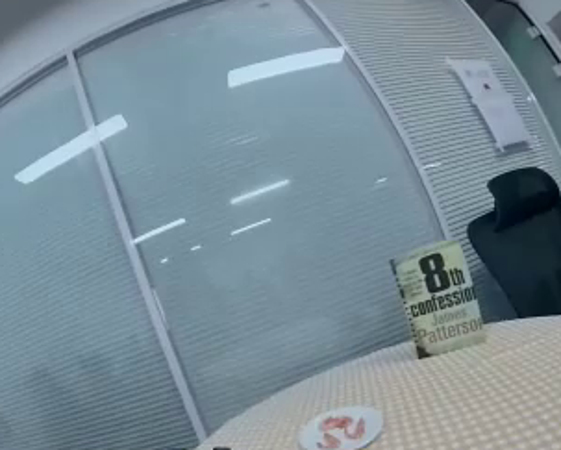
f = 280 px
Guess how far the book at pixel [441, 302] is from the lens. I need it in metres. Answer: Close to 0.65 metres.
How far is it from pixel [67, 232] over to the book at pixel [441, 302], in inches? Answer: Somewhere around 47 inches.
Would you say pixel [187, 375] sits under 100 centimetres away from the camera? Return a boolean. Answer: True
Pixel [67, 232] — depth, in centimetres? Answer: Somewhere near 85 centimetres.
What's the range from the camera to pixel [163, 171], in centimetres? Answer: 97 centimetres or so.
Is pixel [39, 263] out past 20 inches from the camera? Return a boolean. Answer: True
